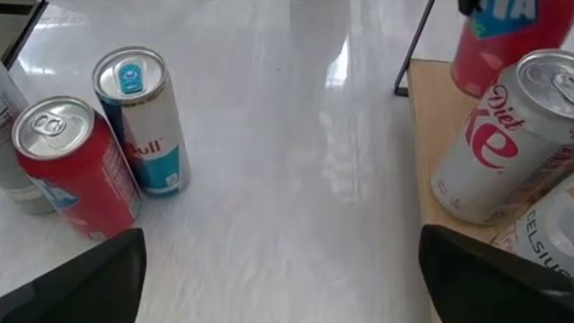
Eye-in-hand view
Taking image rows numbered from the bottom, is the row of the slim silver-and-blue aluminium can at (130, 78) minus the row of the red can at (70, 155) negative or positive?
positive

If the robot kept only the left half of the image, would the slim silver-and-blue aluminium can at (130, 78) still be visible?
yes

If the two vertical halves of the frame changed places, would the red can at (70, 155) be found to the right of the centre line?
yes

Where should a text box go to avoid covering the slim silver-and-blue aluminium can at (130, 78), left or right?
right

